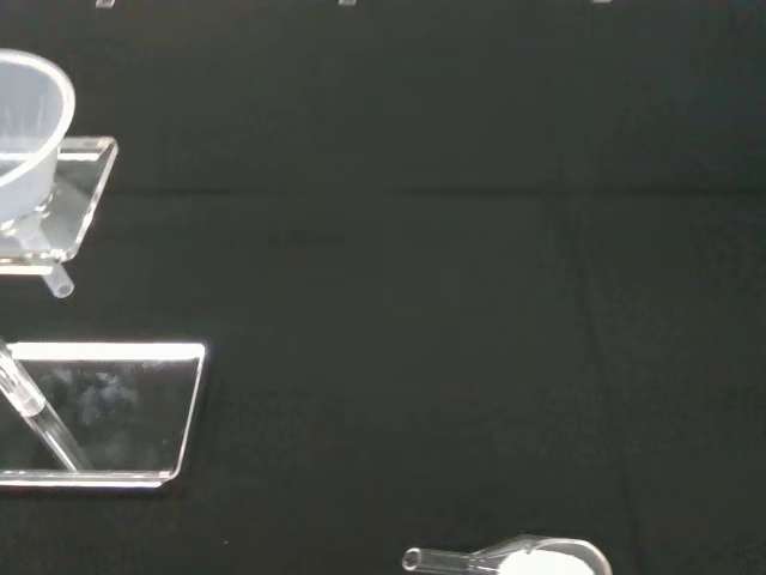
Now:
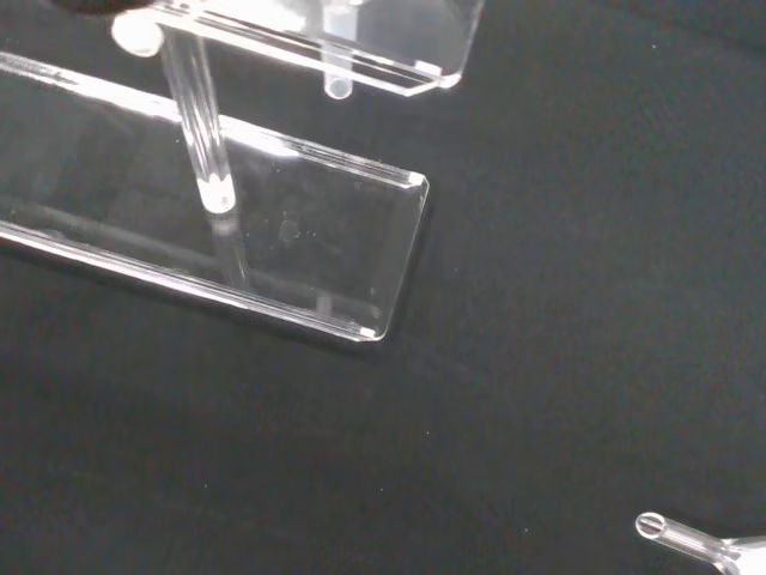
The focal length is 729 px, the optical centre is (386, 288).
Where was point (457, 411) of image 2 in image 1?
[247, 515]
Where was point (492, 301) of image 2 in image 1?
[266, 421]
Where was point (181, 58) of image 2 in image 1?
out of view
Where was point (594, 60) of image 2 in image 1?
[323, 227]
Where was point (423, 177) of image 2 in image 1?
[200, 346]
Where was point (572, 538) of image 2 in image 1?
out of view
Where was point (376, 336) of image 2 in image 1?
[170, 475]
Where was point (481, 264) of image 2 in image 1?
[254, 395]
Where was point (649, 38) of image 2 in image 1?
[363, 201]
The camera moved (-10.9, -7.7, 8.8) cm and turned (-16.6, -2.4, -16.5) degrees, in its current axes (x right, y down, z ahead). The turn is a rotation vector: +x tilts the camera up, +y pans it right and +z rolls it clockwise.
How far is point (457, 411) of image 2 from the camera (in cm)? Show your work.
Same point in image 1: (247, 515)
Lens distortion: small
With the camera's turn undone = (247, 515) rotated by (16.6, 2.4, 16.5) degrees = (256, 257)
Shift in x = 256 − 457 = -201 px
Pixels from centre = 256 − 386 = -130 px
Depth = (focal length × move right − pixels from centre × move ahead) ÷ shift = (729 × (-10.9) − (-130) × 8.8) ÷ (-201) = (-7946.1 − (-1144)) ÷ (-201) = -6802.1 ÷ (-201) = 33.8 cm
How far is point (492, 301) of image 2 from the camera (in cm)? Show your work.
Same point in image 1: (266, 421)
Lens distortion: small
With the camera's turn undone = (266, 421) rotated by (16.6, 2.4, 16.5) degrees = (295, 176)
Shift in x = 295 − 492 = -197 px
Pixels from centre = 295 − 386 = -91 px
Depth = (focal length × move right − pixels from centre × move ahead) ÷ shift = (729 × (-10.9) − (-91) × 8.8) ÷ (-197) = (-7946.1 − (-800.8)) ÷ (-197) = -7145.3 ÷ (-197) = 36.3 cm
